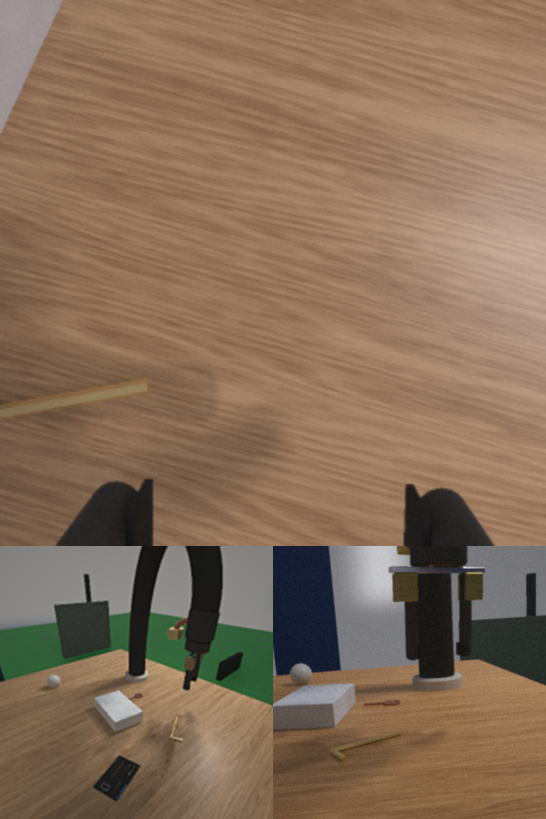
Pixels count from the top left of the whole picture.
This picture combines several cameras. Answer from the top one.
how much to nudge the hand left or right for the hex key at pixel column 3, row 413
left 9.7 centimeters
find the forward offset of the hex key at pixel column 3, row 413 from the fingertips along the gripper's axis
8.2 centimeters
